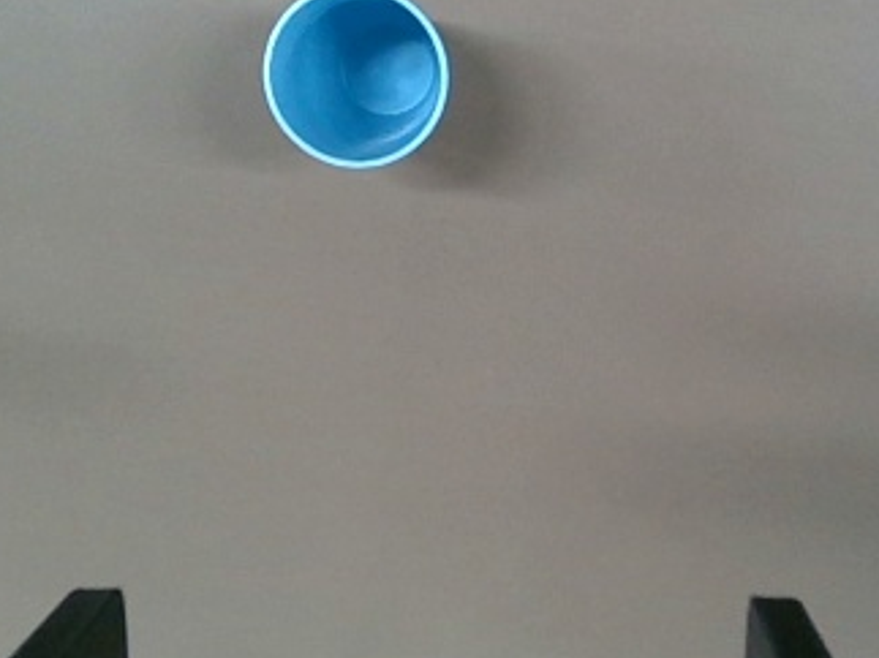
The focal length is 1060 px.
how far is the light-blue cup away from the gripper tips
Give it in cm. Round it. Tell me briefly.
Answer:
Estimated at 41 centimeters.
